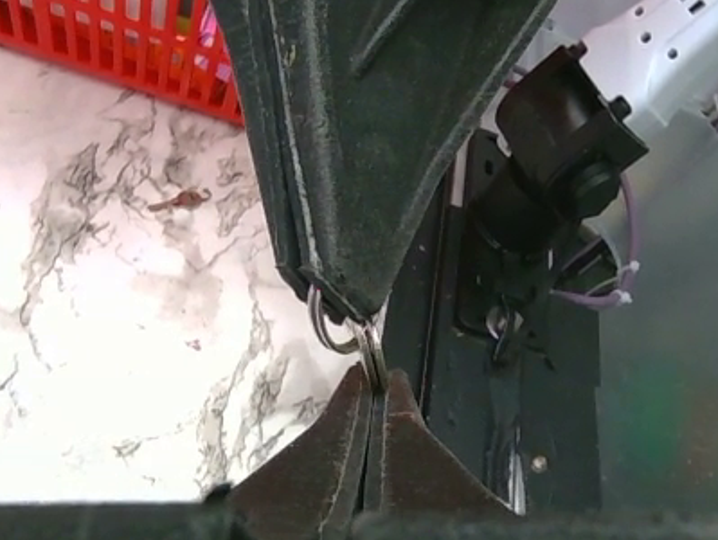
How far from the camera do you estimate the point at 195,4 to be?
1.344 feet

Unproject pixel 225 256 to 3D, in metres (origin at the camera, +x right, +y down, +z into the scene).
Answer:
(-0.082, -0.008, 0.446)

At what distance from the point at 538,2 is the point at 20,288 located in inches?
13.51

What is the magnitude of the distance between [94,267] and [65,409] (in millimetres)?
87

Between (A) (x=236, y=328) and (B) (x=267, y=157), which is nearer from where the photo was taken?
(B) (x=267, y=157)

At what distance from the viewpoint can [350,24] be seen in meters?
0.110

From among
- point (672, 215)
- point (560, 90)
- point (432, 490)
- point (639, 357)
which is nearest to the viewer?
point (432, 490)

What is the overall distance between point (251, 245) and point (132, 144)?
10.3cm

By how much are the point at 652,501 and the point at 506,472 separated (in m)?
0.108

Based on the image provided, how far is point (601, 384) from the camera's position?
19.06 inches

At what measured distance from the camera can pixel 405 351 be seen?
17.77 inches

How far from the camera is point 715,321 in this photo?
562 millimetres

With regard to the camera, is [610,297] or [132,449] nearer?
[132,449]

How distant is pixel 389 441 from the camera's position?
101 mm

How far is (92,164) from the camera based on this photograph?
452mm

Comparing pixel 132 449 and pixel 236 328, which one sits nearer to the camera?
pixel 132 449

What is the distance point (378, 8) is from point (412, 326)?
360 millimetres

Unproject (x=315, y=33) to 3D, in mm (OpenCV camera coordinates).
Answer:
(-6, -33, 102)

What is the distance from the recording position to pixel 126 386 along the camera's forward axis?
38.0cm

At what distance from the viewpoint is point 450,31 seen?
0.130 meters

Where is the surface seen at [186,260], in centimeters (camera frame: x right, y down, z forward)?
(-10.4, -0.6, 43.6)

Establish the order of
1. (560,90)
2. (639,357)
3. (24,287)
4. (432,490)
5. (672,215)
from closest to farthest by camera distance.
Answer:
(432,490) < (24,287) < (560,90) < (639,357) < (672,215)

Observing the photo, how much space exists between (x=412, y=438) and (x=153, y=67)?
42.4 cm
